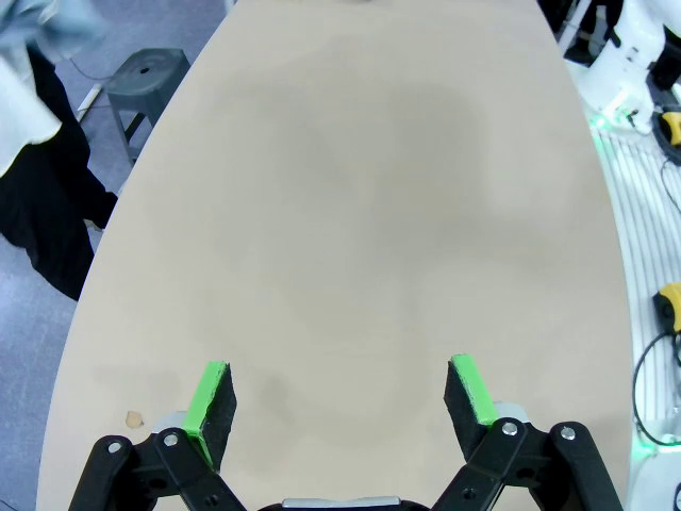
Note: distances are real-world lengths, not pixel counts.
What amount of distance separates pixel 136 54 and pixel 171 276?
4.330 feet

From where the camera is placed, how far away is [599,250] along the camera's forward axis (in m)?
0.387

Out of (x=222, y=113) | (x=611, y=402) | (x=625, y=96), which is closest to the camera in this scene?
(x=611, y=402)

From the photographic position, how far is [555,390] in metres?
0.322

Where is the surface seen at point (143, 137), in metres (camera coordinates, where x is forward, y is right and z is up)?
(1.497, -0.866, 0.552)

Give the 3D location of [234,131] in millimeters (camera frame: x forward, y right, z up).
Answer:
(432, -125, 157)

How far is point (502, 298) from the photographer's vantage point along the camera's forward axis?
1.178 feet

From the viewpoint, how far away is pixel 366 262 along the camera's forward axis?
0.369 metres

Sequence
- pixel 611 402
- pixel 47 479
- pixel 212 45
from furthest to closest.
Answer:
pixel 212 45, pixel 611 402, pixel 47 479

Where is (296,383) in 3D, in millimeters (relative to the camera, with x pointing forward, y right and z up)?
(320, -37, -104)

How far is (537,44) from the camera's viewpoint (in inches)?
22.03

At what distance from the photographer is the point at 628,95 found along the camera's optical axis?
602mm

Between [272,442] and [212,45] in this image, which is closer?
[272,442]

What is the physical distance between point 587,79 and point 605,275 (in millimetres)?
575

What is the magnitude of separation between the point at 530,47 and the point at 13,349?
1901 millimetres

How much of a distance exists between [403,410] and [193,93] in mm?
460

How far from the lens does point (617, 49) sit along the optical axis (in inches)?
21.67

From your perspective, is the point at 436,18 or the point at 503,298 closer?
the point at 503,298

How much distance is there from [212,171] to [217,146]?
0.038m

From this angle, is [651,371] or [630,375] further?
[651,371]

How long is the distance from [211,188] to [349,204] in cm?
15.0

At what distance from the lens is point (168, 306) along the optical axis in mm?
342

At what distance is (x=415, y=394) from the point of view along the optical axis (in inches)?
12.59
